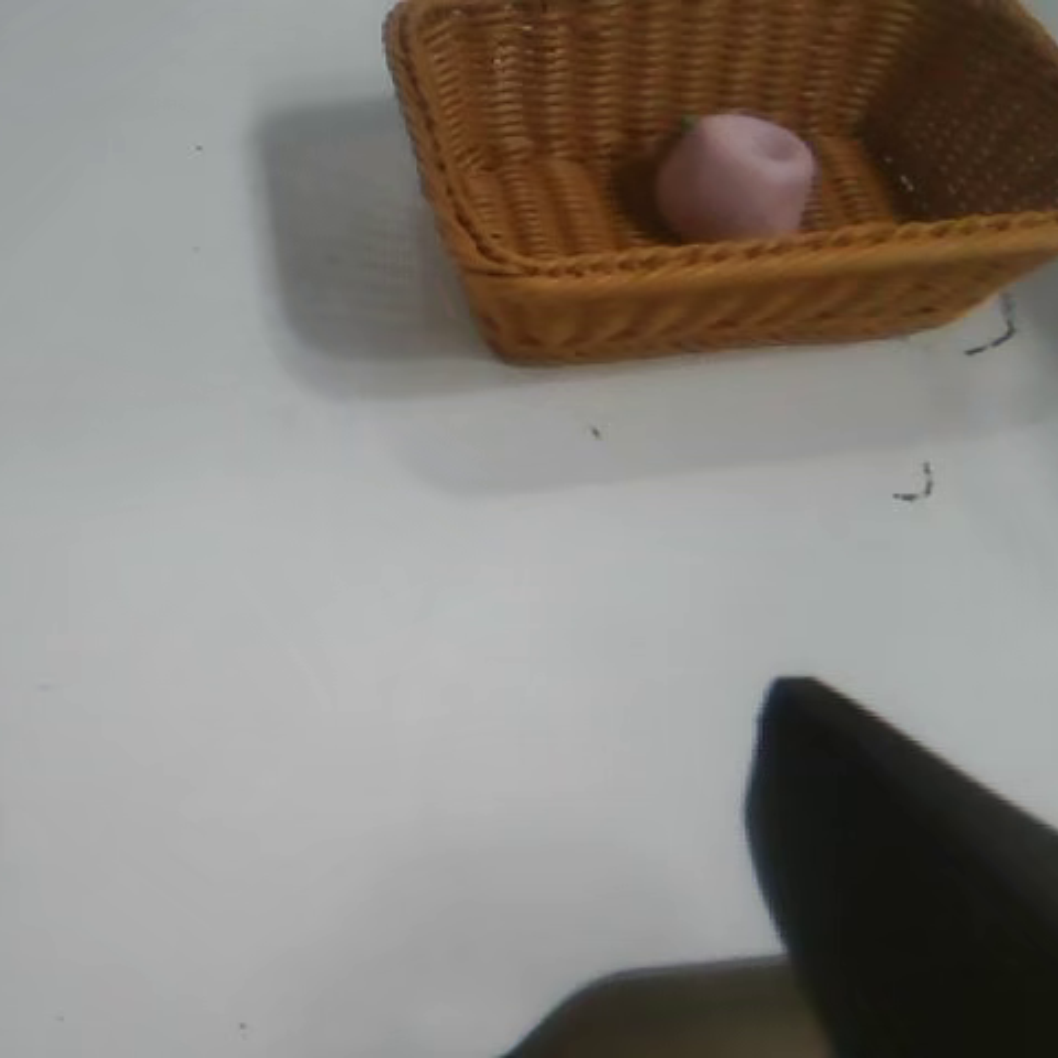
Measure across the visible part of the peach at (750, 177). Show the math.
Actual size ≈ 6.3 cm
Edges: (655, 177), (816, 177)
Size in pixels = 816 - 655 = 161 px
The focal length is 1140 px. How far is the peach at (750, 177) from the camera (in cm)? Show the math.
Depth = focal length * actual size / size in pixels = 1140 * 6.3 / 161 = 44.6 cm
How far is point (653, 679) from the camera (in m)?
0.36
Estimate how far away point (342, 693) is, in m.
0.36
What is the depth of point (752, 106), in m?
0.51
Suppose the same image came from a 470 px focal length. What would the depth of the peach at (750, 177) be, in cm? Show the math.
Depth = focal length * actual size / size in pixels = 470 * 6.3 / 161 = 18.4 cm
